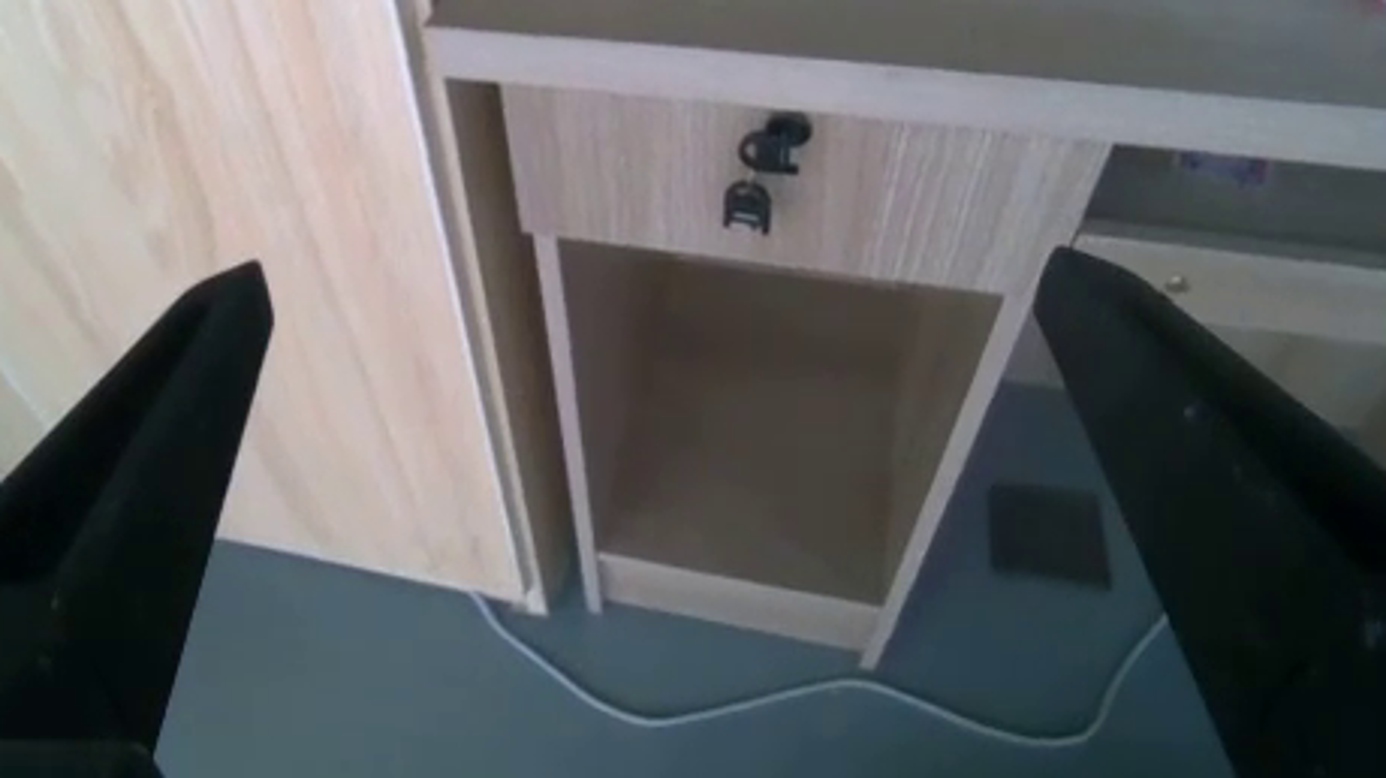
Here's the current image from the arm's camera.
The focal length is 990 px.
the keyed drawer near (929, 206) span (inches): 10.8
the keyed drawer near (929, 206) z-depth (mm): 476
